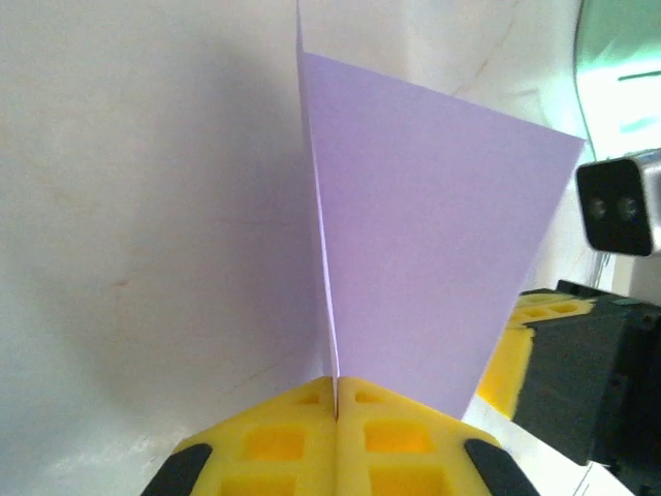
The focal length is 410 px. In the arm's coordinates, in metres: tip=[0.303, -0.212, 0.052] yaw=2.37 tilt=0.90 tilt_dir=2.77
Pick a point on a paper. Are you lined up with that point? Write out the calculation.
Paper: pixel (439, 188)
Spot straight below the gripper: (243, 358)
Gap right in the image: about 0.042 m
Gap up in the image: about 0.047 m
Image right, in the arm's axes = (cos(yaw), sin(yaw)) = (cos(2.37), sin(2.37)) = (-0.717, 0.697)
Image up, in the arm's axes = (-sin(yaw), cos(yaw)) = (-0.697, -0.717)
Move = gap right * image right + gap up * image up = 0.042 * (-0.717, 0.697) + 0.047 * (-0.697, -0.717) = (-0.063, -0.004) m
New position = tip + move = (0.303, -0.212) + (-0.063, -0.004) = (0.240, -0.216) m
Distance to move = sqrt((-0.063)^2 + (-0.004)^2) = 0.063 m
Lined up (within 0.02 m)? 0.063 >= 0.02, so no
